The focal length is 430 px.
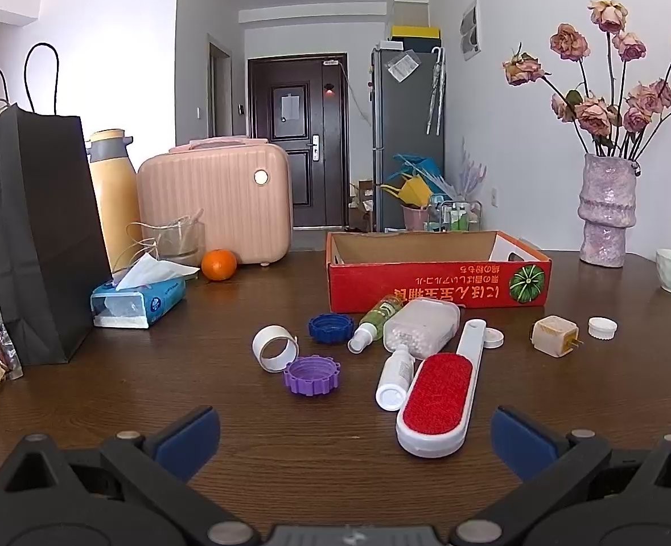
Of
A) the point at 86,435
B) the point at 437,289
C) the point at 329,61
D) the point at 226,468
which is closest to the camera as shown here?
the point at 226,468

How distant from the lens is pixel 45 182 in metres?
0.451

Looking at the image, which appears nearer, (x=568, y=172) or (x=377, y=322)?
(x=377, y=322)

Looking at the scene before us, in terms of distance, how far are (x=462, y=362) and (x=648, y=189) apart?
887mm

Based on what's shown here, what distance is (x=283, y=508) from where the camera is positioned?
10.02 inches

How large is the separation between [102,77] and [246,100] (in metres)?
2.265

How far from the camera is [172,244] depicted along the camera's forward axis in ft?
2.436

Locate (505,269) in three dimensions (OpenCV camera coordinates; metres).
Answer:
(0.239, -0.007, 0.567)

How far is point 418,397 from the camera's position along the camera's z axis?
332mm

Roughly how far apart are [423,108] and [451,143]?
0.417 meters

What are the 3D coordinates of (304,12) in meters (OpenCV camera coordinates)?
(-0.383, -2.941, 4.163)

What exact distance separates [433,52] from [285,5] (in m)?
2.168

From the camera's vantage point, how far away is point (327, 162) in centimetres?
495.6

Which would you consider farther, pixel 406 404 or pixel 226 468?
pixel 406 404

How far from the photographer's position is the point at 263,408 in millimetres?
373

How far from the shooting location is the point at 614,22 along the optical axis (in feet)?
1.808

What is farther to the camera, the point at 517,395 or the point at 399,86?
the point at 399,86

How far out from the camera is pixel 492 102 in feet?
6.796

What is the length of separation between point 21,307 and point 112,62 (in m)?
3.000

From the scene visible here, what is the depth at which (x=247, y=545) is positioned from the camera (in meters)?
0.054

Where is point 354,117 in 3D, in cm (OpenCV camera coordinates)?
(20.5, -182.8, 478.6)

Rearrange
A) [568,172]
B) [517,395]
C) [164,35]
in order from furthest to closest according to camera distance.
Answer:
[164,35], [568,172], [517,395]

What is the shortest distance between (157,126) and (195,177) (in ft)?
7.880
